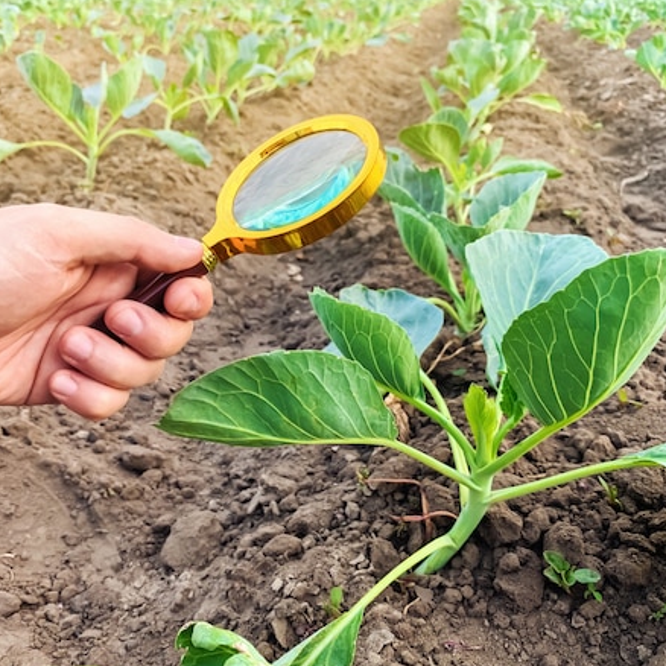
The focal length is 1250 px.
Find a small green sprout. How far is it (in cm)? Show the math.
Pixel: (570, 575)
Edge pixels: (545, 560), (602, 595)
Size in pixels = sqrt((602 - 545)^2 + (595 - 560)^2) = 67 px
Real size: about 2.8 cm
Distance from the camera = focal length * real size / size in pixels = 1250 * 2.8 / 67 = 52.2 cm
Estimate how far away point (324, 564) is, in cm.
54.2
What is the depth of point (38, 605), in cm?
59.7
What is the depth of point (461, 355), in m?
0.70
